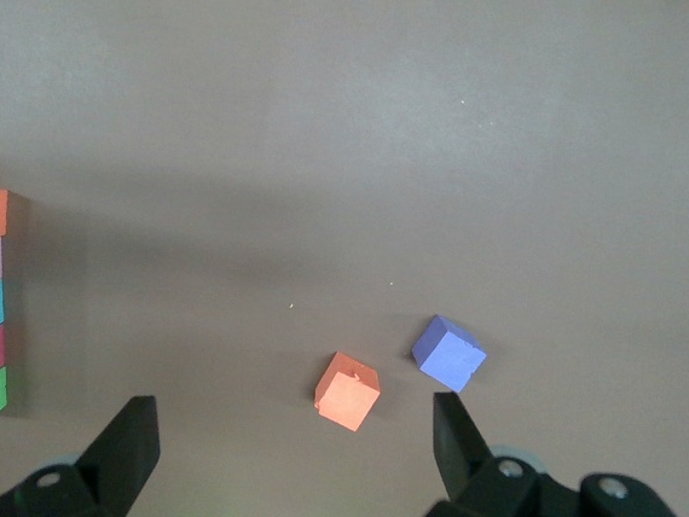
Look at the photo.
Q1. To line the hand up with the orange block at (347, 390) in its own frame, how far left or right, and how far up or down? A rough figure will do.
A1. 0.04 m to the right, 0.18 m down.

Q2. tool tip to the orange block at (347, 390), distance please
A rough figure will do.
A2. About 0.42 m.

